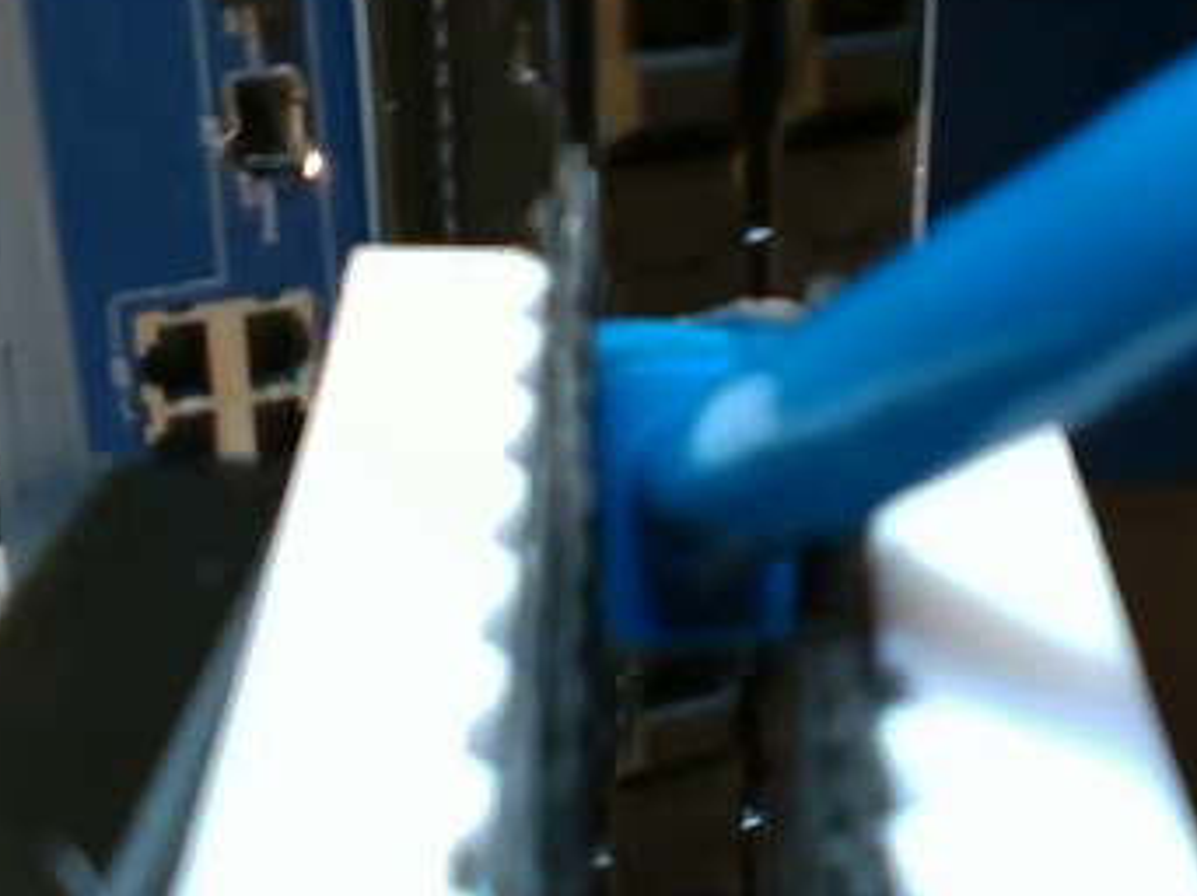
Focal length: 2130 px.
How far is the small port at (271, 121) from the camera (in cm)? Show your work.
True span ≈ 1.6 cm
Opposite edges: (271, 68), (271, 176)
Apparent span = 176 - 68 = 108 px
Distance from the camera = focal length · true span / apparent span = 2130 · 1.6 / 108 = 31.6 cm
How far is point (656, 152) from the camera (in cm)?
31.6
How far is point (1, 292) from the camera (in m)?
0.392
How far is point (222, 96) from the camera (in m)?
0.300
